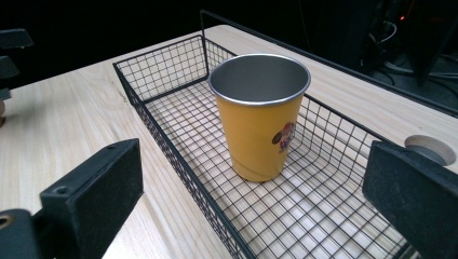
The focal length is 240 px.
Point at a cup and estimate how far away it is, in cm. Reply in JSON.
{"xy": [259, 82], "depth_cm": 24.8}
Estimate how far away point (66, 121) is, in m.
0.366
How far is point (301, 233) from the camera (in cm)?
21.3
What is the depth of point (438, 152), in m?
0.269
